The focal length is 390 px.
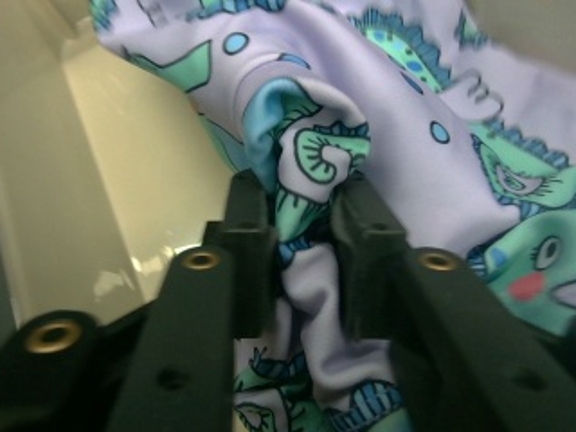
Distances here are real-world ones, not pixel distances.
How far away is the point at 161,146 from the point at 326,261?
13.2cm

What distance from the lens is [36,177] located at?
0.133 metres

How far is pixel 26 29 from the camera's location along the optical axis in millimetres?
188

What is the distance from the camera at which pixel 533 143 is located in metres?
0.166

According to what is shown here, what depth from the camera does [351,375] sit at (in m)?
0.088

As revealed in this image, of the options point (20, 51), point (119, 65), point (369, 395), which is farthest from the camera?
point (119, 65)

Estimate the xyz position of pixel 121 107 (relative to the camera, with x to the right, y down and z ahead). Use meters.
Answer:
(-0.088, -0.058, 0.202)

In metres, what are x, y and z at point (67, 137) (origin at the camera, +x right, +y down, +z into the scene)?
(-0.102, -0.036, 0.174)

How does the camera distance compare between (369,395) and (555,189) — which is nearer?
(369,395)

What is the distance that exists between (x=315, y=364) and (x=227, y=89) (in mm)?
71

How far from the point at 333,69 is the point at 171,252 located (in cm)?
10.8

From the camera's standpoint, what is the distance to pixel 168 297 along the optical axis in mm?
64

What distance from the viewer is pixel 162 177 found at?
0.185 meters

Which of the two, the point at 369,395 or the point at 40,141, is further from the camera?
the point at 40,141

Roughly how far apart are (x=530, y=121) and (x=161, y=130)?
16.8 cm

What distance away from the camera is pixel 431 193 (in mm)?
114

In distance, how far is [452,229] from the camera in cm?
11.7

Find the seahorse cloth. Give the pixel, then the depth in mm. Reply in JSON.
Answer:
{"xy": [389, 153], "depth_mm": 109}
